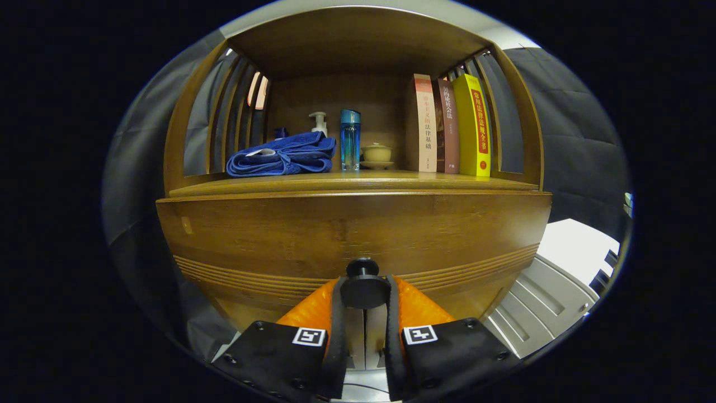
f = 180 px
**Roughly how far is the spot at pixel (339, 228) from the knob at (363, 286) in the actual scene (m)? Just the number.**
0.063

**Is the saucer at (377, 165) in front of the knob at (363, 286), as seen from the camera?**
no

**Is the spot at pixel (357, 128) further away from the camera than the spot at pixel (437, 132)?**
yes

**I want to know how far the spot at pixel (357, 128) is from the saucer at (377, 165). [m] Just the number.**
0.135

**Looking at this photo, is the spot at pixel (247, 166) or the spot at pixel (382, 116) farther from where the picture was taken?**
spot at pixel (382, 116)

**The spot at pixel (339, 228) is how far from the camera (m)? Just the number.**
0.161

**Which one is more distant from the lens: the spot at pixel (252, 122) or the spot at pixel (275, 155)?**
spot at pixel (252, 122)

